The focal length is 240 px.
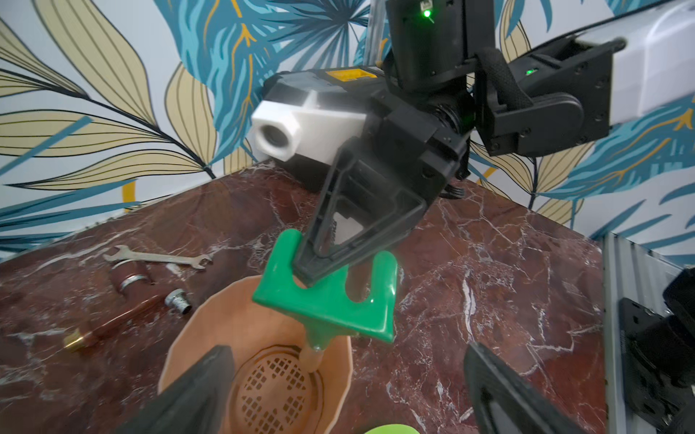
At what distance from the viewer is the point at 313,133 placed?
18.3 centimetres

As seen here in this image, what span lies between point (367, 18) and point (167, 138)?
0.617m

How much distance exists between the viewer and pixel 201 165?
1.724ft

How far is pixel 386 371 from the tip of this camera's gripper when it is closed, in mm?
250

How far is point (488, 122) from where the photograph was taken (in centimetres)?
18.5

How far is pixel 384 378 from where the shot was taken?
29.7cm

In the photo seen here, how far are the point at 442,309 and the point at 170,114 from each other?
0.564 metres

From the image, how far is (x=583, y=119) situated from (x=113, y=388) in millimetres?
484

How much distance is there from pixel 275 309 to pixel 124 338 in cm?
29.7

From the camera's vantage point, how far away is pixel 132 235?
1.297 ft

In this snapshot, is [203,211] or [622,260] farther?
[622,260]

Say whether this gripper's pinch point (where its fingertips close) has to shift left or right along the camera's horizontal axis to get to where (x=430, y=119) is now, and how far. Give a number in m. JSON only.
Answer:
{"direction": "right", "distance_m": 0.048}

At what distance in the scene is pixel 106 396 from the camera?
25.1cm

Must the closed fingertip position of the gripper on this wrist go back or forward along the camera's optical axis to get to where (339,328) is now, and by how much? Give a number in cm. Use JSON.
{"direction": "forward", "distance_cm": 3.2}

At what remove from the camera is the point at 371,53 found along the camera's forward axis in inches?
29.53

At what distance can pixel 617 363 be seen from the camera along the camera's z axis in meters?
0.346

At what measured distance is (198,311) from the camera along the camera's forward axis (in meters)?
0.199

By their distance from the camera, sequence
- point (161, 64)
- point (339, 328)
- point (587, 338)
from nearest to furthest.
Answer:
point (339, 328) → point (587, 338) → point (161, 64)

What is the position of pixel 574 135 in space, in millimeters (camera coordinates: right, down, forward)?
(159, -53, 170)

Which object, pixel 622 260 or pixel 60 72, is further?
pixel 622 260

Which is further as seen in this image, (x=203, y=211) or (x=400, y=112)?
(x=203, y=211)

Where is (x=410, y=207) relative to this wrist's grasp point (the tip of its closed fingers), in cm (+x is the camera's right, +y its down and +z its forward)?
(3.8, -5.5, 5.0)

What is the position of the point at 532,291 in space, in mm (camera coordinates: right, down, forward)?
(320, 123, 420)

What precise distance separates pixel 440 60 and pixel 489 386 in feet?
0.595

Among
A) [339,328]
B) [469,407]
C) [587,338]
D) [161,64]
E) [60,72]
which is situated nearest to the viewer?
[339,328]

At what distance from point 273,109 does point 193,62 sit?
390 millimetres

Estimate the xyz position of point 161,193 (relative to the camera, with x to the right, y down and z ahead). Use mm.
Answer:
(-371, -42, 487)
